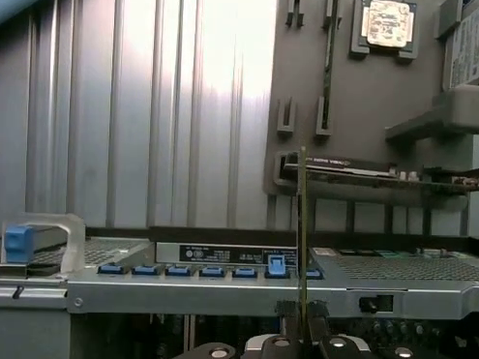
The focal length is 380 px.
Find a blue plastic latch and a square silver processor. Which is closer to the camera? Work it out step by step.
Blue plastic latch: at (18, 236), depth ≈ 21.3 cm
Square silver processor: at (391, 19), depth ≈ 36.2 cm
Comparison: 21.3 < 36.2
Closer to the camera: blue plastic latch
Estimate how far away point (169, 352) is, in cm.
36.0
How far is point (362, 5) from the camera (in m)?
0.363
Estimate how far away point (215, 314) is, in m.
0.212
